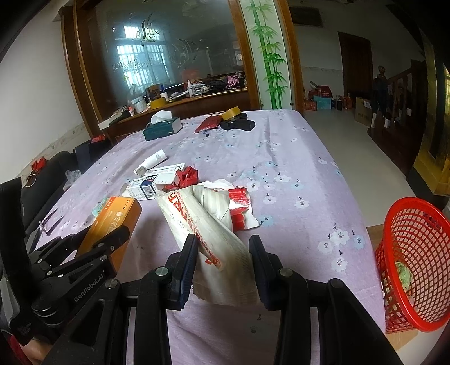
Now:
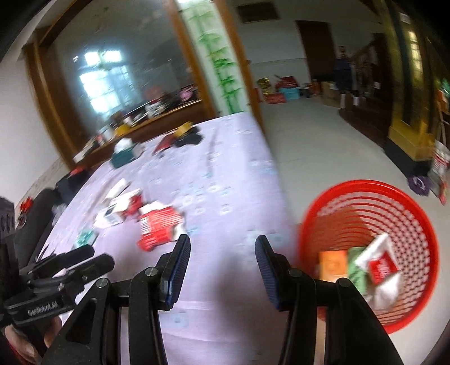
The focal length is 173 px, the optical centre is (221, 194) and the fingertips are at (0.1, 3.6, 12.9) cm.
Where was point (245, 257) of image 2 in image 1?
[333, 256]
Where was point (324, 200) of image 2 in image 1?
[396, 211]
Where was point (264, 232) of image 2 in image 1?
[345, 232]
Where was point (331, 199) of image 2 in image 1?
[399, 211]
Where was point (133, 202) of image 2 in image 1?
[184, 176]
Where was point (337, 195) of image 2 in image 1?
[403, 209]
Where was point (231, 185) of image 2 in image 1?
[302, 178]
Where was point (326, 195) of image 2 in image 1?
[397, 206]
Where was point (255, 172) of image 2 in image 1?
[325, 170]
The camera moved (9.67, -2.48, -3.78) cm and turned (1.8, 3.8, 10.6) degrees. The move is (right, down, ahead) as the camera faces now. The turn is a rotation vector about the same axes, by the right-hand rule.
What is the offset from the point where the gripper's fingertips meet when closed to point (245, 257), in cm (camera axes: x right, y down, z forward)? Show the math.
Same point in image 1: (333, 256)
Lens distortion: too large to triangulate
Depth ≈ 20.0 cm
Right of the camera ≈ 2.9 cm
Down from the camera ≈ 7.8 cm
Offset = (right, down, depth) − fingertips = (2.9, 7.8, 20.0) − (0.1, 3.6, 12.9) = (2.8, 4.2, 7.1) cm
Is that point where the fingertips would close? no
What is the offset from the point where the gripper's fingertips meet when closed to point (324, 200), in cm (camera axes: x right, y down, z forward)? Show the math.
Same point in image 1: (396, 211)
Lens distortion: too large to triangulate
Depth ≈ 19.8 cm
Right of the camera ≈ 13.4 cm
Down from the camera ≈ 0.8 cm
Offset = (right, down, depth) − fingertips = (13.4, 0.8, 19.8) − (0.1, 3.6, 12.9) = (13.3, -2.8, 6.9) cm
Is that point where the fingertips would close? no
